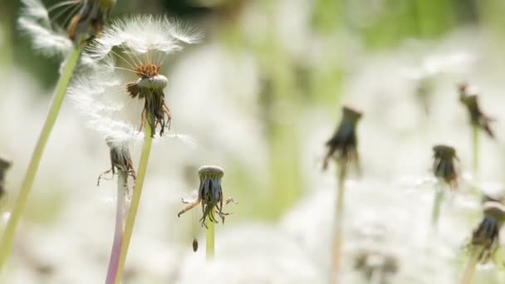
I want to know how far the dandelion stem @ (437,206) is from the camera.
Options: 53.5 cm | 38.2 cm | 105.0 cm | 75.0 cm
53.5 cm
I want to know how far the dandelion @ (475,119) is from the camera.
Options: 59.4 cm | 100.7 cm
59.4 cm
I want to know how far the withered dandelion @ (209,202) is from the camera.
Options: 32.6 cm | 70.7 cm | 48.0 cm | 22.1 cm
48.0 cm
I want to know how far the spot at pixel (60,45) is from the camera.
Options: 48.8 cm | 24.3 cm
48.8 cm
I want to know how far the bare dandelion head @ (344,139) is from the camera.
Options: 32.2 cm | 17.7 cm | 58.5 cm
58.5 cm
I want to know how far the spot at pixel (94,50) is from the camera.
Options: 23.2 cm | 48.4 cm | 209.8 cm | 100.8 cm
48.4 cm
